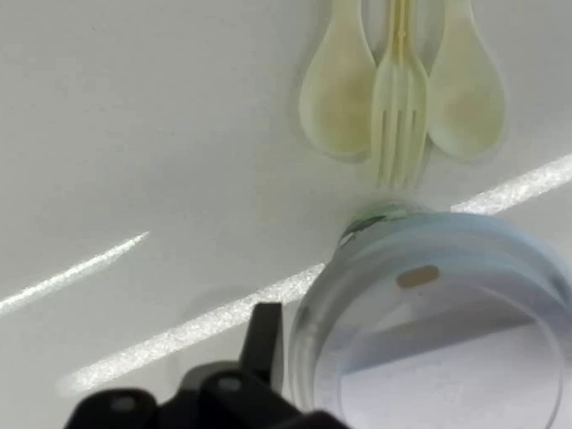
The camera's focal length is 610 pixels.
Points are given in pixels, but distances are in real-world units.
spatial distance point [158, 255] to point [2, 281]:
7.5 cm
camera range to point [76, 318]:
30.0 cm
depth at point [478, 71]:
25.5 cm
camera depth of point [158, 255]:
29.1 cm
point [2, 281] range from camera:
29.8 cm
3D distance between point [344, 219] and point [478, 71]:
8.6 cm
